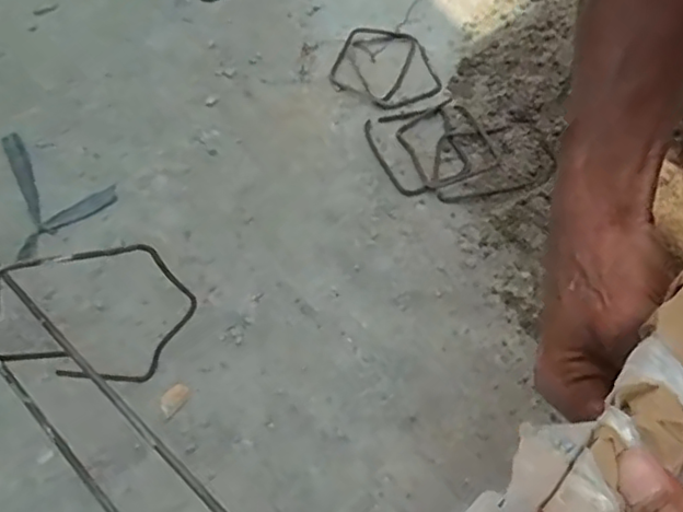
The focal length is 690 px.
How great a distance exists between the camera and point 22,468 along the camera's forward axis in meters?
0.538

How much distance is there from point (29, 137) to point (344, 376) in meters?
0.402

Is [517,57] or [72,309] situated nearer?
[72,309]

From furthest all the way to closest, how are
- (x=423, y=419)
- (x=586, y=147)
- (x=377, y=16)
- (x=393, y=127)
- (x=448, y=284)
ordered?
(x=377, y=16), (x=393, y=127), (x=448, y=284), (x=423, y=419), (x=586, y=147)

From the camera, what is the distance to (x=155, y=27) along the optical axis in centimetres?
81.5

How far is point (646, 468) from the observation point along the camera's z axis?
0.210 metres

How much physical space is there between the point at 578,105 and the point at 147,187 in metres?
0.444

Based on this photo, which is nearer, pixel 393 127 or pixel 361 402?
pixel 361 402

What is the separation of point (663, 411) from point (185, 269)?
1.533 ft

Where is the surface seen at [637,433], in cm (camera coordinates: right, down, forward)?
(9.7, 5.9, 21.8)

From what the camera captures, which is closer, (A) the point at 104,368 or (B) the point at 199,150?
(A) the point at 104,368

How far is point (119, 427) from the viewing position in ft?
1.788

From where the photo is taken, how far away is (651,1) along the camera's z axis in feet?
1.075

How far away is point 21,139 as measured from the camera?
2.320 ft

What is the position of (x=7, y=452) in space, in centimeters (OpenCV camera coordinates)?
(-24.8, 14.8, 54.6)

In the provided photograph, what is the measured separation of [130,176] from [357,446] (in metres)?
0.339

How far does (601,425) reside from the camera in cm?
22.0

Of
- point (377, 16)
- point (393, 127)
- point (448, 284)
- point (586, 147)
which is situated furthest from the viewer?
point (377, 16)

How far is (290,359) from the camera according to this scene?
1.844ft

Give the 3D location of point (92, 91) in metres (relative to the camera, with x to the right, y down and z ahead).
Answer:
(-0.254, -0.169, 0.753)

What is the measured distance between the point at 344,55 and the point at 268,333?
0.338 metres

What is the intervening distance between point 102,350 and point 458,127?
38.3 cm

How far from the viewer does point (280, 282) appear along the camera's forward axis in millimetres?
604
